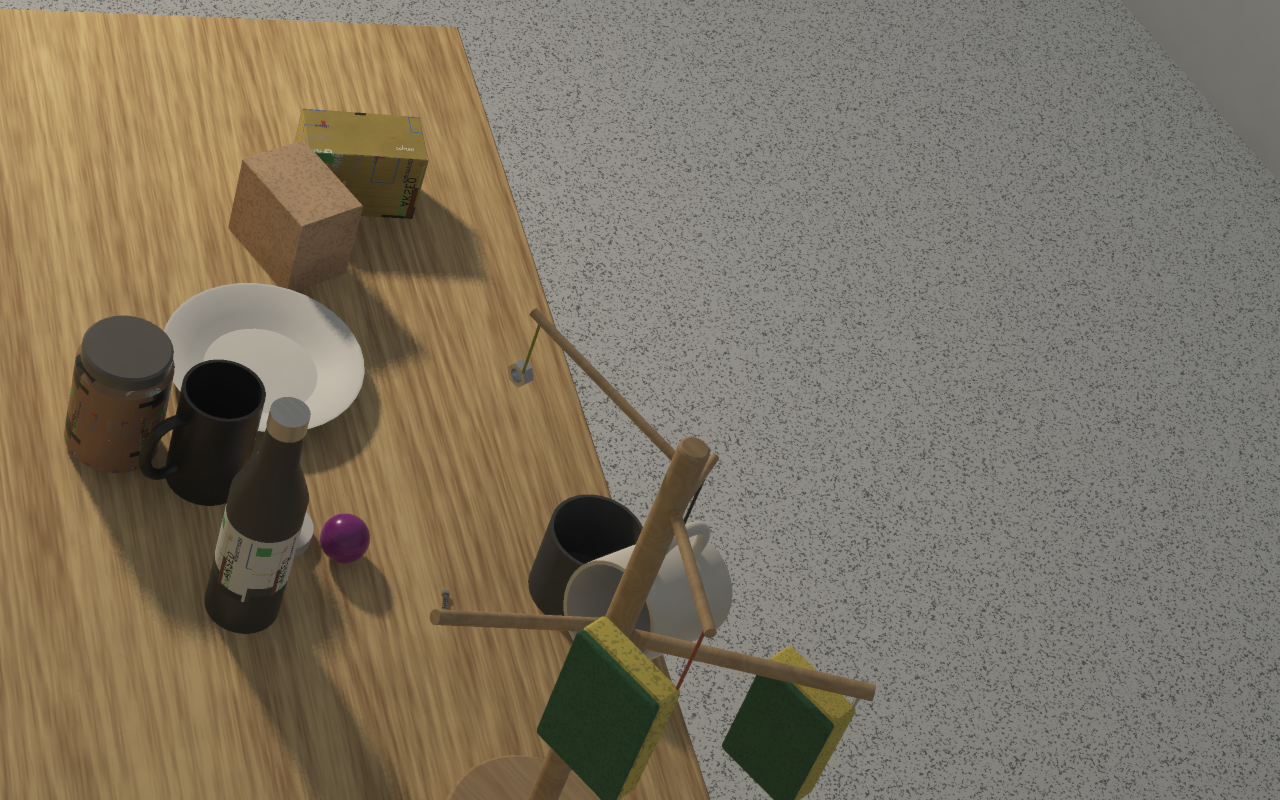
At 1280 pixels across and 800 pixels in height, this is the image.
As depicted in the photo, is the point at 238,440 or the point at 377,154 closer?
the point at 238,440

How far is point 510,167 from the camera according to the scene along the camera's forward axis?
3831mm

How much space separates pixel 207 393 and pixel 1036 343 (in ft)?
6.95

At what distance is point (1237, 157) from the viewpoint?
4.38 meters

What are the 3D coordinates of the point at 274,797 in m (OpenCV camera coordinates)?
(-0.275, 0.299, 1.849)

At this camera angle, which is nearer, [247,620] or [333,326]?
[247,620]

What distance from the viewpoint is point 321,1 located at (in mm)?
3981

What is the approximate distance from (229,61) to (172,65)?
0.189 ft

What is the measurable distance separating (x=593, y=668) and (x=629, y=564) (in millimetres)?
96

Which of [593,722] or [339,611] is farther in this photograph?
[339,611]

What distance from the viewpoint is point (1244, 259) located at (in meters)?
4.18

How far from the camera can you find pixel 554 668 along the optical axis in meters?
2.00

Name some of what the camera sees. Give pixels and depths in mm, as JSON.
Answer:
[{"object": "mug", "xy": [208, 432], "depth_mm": 1956}, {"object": "box", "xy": [370, 156], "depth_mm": 2249}]

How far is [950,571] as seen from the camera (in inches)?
137.70

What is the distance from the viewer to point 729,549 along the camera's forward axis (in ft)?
11.19

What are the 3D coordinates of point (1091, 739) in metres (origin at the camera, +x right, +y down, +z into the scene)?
(0.616, 0.463, 3.355)

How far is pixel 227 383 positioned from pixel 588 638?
555 mm

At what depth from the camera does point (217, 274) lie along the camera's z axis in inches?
86.70
